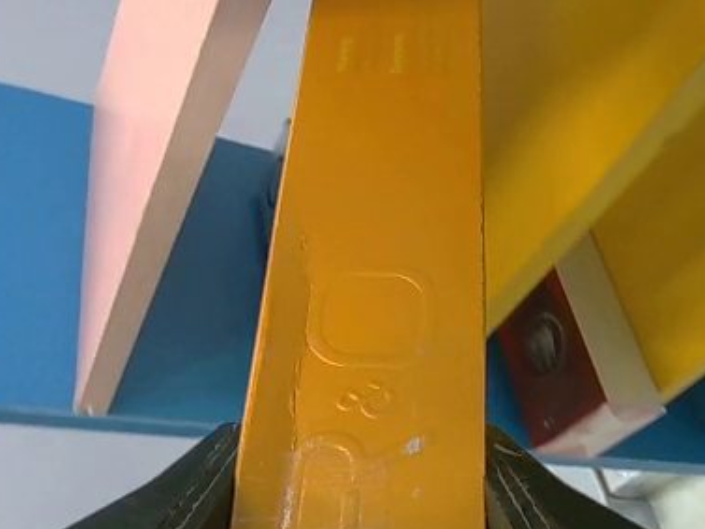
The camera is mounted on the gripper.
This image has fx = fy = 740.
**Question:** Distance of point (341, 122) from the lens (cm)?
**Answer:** 14.5 cm

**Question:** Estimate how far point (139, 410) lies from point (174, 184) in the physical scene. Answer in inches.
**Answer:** 5.0 in

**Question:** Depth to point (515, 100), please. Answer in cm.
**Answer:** 28.4 cm

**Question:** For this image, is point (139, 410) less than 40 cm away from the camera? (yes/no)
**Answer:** yes

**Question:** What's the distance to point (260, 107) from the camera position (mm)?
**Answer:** 869 mm

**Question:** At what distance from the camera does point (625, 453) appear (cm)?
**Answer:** 41.8 cm

